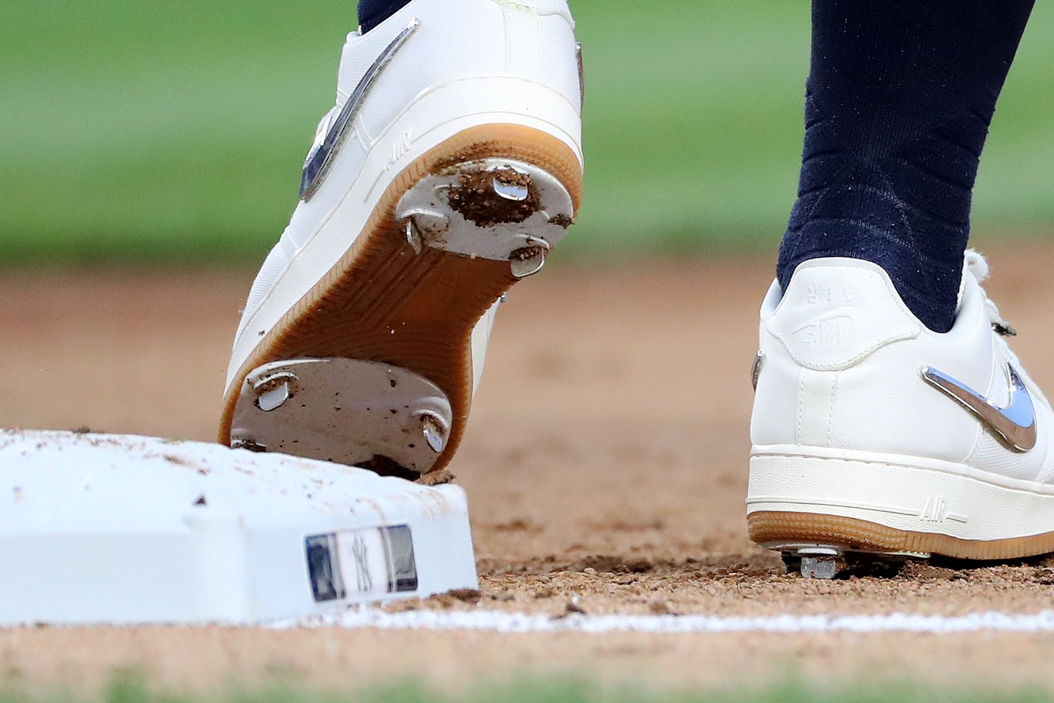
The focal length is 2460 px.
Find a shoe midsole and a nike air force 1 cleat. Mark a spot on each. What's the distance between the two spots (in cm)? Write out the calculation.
Shoe midsole: pixel (383, 172), depth ≈ 93.3 cm
Nike air force 1 cleat: pixel (417, 218), depth ≈ 92.2 cm
Offset across the image ≈ 2.3 cm
Depth offset = 93.3 - 92.2 = 1.1 cm
Distance = √(offset across the image² + depth offset²) = √(2.3² + 1.1²) = 2.5 cm
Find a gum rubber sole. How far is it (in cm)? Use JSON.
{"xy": [410, 284], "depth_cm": 95.6}
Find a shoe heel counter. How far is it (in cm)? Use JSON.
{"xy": [821, 347], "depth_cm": 95.6}
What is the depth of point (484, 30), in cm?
92.9
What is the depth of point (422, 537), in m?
0.88
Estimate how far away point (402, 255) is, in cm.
94.0
